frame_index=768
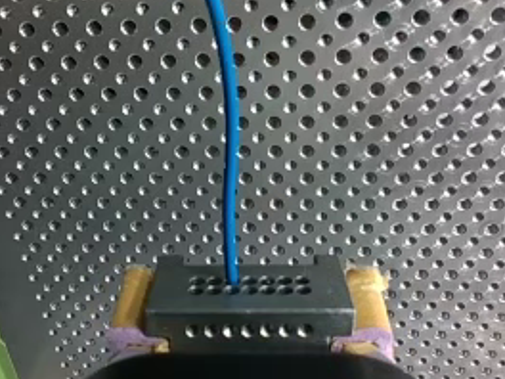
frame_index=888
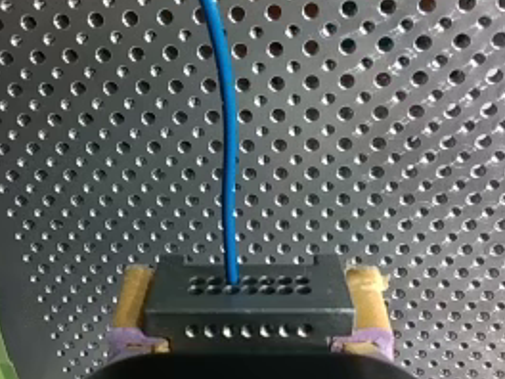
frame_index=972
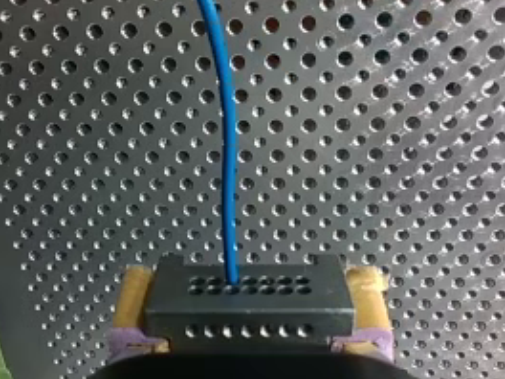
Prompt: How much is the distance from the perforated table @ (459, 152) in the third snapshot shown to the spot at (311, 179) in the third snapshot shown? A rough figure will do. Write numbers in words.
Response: four inches

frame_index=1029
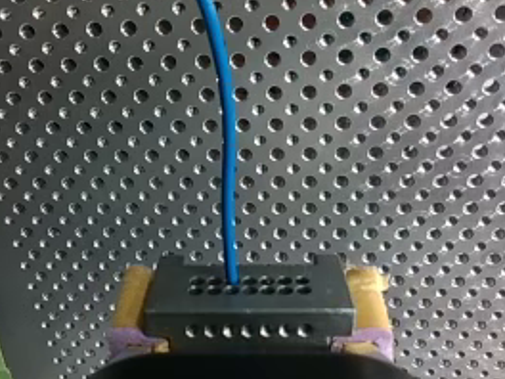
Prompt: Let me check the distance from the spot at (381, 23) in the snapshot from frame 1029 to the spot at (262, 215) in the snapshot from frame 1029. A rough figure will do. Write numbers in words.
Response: six inches

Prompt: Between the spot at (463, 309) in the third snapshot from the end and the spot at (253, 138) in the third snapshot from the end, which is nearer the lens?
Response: the spot at (253, 138) in the third snapshot from the end

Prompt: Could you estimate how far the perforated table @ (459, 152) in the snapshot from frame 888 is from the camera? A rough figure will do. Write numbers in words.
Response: fourteen inches

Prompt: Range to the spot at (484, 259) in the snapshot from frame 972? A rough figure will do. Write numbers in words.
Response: fifteen inches

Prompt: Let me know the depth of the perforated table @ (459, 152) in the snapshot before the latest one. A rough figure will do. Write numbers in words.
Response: fourteen inches

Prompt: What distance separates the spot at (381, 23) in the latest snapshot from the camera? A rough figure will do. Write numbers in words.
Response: twelve inches

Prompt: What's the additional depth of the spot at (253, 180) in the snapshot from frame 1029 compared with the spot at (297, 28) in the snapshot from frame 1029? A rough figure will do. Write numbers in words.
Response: two inches

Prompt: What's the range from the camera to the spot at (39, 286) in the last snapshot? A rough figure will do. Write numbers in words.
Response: seventeen inches

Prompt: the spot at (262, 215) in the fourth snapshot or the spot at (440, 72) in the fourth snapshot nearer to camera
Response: the spot at (440, 72) in the fourth snapshot

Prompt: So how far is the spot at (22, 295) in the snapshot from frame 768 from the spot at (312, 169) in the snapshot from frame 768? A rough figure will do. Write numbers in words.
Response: ten inches

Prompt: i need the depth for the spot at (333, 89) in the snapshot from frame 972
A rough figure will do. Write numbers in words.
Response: thirteen inches

